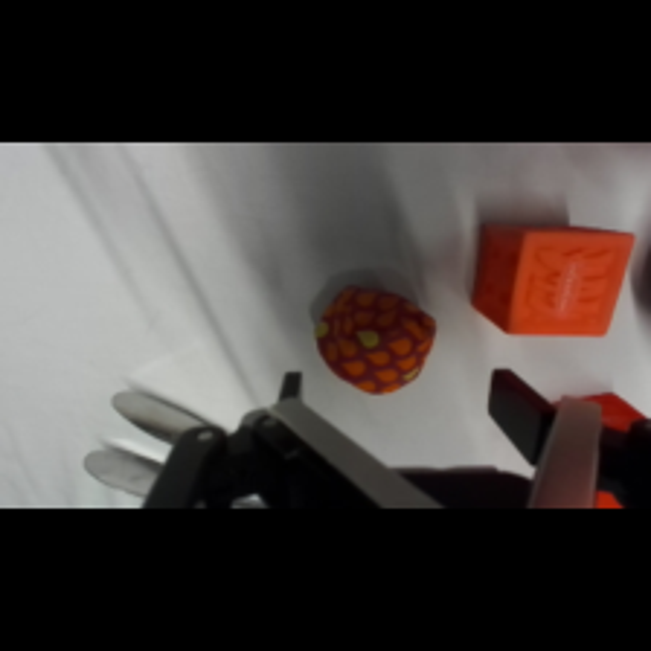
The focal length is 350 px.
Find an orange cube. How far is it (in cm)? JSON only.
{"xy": [550, 280], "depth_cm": 18.7}
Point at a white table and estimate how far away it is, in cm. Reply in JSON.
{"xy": [190, 248], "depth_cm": 22.7}
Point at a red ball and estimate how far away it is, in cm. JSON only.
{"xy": [379, 338], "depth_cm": 20.0}
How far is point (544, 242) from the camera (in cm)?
18.0
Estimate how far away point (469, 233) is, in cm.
22.4
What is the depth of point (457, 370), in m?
0.26
